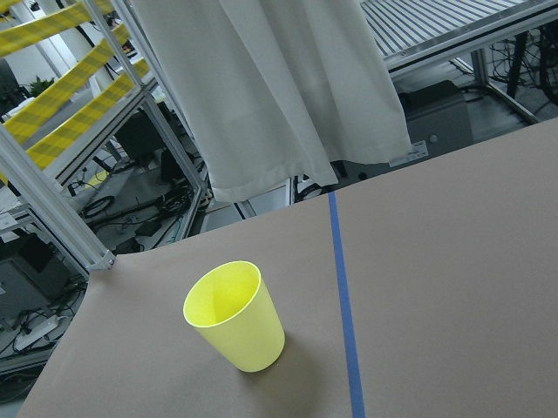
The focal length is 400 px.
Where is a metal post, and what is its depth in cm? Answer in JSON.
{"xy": [28, 178], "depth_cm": 57.3}
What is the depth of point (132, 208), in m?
2.829
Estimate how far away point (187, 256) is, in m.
0.621
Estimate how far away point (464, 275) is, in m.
0.381
